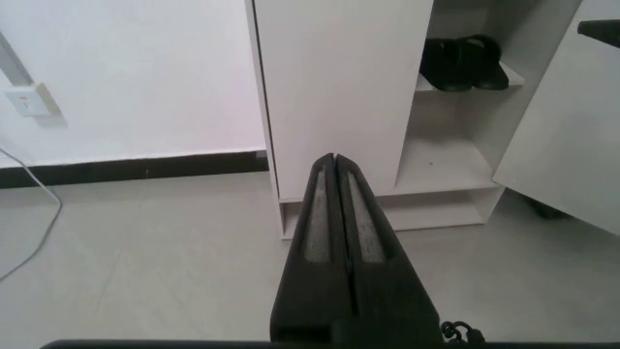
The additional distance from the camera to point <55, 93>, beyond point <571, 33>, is 25.0 cm.
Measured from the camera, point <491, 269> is 63.0 cm away.
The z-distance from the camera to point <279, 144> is 51.5 cm.
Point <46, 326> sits 56.4 cm from the camera.
